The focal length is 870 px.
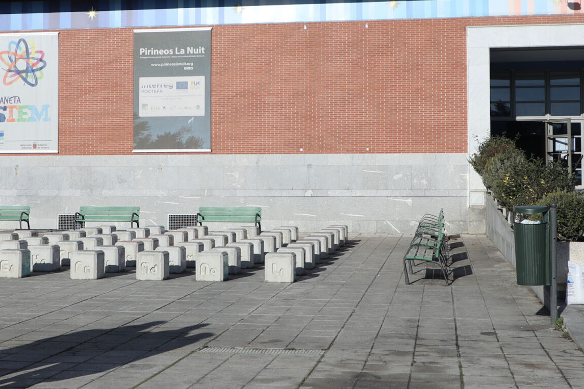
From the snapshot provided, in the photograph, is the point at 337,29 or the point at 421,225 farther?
the point at 337,29

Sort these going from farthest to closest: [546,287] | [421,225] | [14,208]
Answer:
[14,208]
[421,225]
[546,287]

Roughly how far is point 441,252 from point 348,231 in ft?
40.1

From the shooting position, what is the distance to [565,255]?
14.1 metres

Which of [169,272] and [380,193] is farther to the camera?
[380,193]

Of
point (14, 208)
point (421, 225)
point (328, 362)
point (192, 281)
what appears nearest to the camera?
point (328, 362)

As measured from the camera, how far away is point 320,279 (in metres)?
16.7

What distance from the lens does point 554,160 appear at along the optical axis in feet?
95.6

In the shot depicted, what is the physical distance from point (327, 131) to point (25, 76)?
11264mm

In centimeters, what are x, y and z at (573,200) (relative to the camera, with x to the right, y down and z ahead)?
(455, 7, 1438)

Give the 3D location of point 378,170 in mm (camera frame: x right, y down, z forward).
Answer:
(2887, -826, 29359)

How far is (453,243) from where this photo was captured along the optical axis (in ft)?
78.6

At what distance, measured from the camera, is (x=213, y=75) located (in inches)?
1195

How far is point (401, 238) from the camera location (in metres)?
27.1

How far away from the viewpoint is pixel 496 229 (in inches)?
863

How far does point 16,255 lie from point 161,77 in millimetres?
15023

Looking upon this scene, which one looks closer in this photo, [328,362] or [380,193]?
[328,362]

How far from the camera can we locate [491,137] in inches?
1180

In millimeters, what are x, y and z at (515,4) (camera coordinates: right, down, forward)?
(7493, -6396, 29228)

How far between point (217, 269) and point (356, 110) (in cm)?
1448

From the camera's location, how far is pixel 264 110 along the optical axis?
30.0 m

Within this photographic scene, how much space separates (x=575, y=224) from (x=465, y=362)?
586 cm

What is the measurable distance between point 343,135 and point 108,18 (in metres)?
9.52
